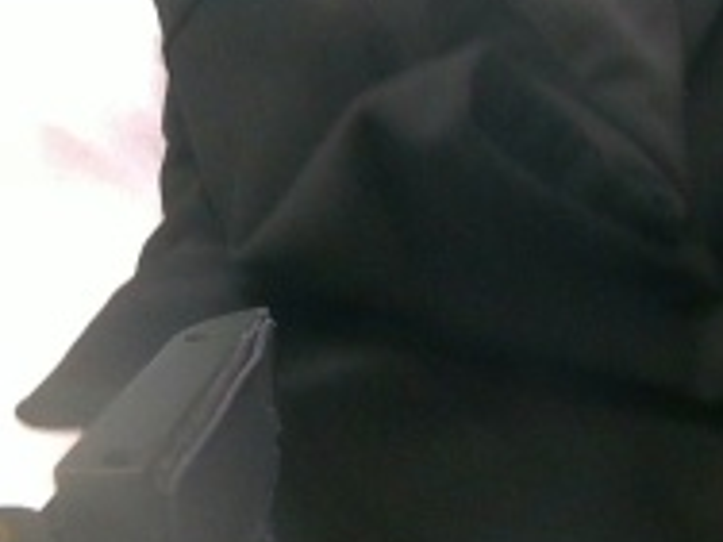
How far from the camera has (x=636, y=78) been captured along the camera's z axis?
0.175 meters

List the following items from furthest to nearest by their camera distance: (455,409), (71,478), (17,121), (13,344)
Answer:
(17,121) > (13,344) > (455,409) > (71,478)

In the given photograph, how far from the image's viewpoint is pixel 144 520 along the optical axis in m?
0.067

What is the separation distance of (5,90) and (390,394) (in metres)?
0.148

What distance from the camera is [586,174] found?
16.2 centimetres

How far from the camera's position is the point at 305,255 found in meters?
0.171

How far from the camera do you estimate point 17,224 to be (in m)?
0.208

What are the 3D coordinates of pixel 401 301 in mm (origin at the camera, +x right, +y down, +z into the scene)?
(8, 6, 166)

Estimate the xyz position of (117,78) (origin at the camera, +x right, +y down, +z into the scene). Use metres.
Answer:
(-0.064, -0.051, 0.236)

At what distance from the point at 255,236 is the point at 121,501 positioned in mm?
116

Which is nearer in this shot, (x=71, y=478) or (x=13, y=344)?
(x=71, y=478)

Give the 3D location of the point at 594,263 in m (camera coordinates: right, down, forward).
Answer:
(0.046, -0.002, 0.160)

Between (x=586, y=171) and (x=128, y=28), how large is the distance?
148 millimetres

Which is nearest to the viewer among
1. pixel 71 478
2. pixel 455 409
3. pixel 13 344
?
pixel 71 478

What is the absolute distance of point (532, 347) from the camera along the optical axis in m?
0.159

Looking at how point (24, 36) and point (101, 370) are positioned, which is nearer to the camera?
point (101, 370)

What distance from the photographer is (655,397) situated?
5.78 inches

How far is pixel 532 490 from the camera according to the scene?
13.5 centimetres

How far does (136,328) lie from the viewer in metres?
0.176

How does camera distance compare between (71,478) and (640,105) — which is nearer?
(71,478)

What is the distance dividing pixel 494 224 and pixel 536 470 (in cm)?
4.9
